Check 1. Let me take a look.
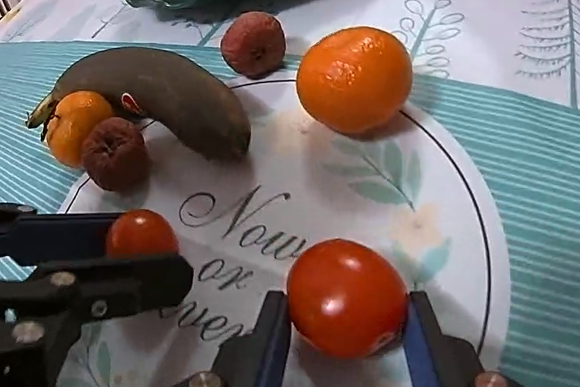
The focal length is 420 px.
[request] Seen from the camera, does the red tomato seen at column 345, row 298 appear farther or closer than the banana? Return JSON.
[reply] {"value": "closer"}
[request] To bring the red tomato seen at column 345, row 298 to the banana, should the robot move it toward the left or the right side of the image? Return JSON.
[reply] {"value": "left"}
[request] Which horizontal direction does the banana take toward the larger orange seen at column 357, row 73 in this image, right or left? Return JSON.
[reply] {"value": "right"}
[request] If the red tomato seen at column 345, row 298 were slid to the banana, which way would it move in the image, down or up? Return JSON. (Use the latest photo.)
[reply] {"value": "up"}
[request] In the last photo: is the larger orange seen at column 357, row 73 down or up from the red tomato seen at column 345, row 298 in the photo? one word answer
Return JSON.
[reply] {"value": "up"}
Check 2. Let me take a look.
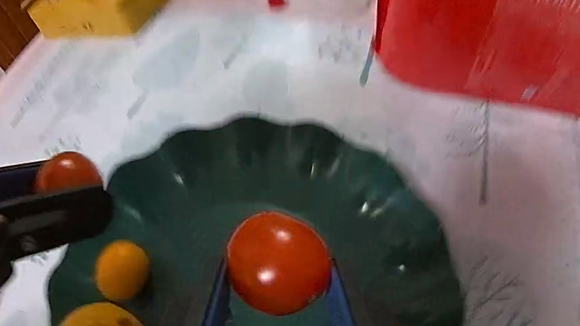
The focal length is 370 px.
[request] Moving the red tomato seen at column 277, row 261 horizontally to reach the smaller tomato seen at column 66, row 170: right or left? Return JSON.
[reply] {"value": "left"}
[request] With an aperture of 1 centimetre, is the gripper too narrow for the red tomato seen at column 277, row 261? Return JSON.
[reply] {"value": true}
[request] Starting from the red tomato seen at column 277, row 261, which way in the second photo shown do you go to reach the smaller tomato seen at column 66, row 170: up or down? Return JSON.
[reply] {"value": "up"}
